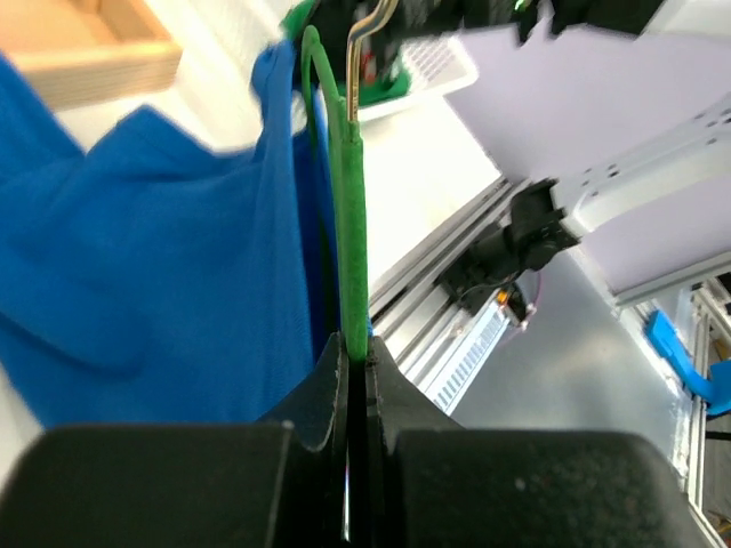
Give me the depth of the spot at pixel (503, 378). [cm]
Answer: Roughly 56.2 centimeters from the viewpoint.
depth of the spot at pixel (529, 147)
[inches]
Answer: Maybe 32.4 inches.
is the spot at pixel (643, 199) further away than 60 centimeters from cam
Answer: No
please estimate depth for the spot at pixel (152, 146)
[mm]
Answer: 364 millimeters.
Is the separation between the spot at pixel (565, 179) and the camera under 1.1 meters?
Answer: Yes
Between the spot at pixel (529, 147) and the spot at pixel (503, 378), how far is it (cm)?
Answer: Roughly 47.0 centimeters.
